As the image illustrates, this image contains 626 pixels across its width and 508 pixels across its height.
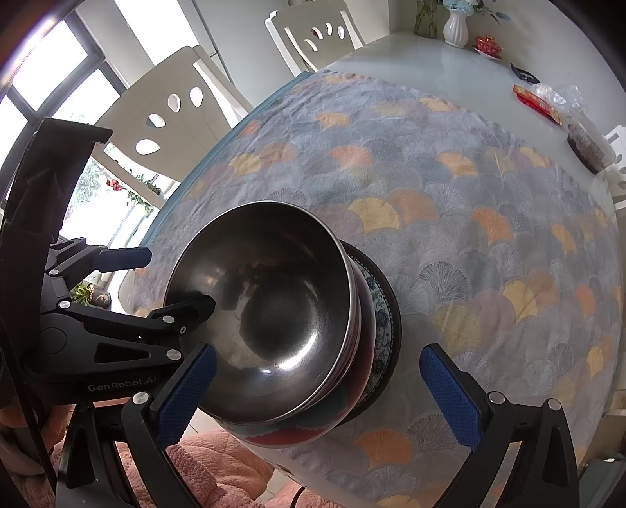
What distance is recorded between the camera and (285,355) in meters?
0.126

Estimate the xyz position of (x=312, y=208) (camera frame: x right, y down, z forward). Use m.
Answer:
(-0.002, -0.070, 0.251)

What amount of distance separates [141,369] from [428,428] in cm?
22.3

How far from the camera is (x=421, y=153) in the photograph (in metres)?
0.248

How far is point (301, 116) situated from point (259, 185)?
13.9cm

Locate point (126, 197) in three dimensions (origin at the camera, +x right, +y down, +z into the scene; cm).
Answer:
(-123.5, -50.7, 116.9)

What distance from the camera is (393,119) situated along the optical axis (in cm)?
27.4

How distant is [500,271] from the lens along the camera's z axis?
0.644 ft

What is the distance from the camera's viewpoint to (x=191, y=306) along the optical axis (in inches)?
4.32

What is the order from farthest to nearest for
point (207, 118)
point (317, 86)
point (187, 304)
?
point (207, 118) → point (317, 86) → point (187, 304)

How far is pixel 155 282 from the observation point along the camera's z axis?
25.7cm

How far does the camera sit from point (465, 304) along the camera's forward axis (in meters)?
0.196

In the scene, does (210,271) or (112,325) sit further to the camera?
(210,271)

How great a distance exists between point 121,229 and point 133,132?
1.360 meters

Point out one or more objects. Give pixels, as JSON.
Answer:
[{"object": "red bowl", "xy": [313, 423]}]

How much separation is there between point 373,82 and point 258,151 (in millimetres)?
245

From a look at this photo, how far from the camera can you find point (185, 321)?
0.340 feet

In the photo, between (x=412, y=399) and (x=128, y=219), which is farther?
(x=128, y=219)
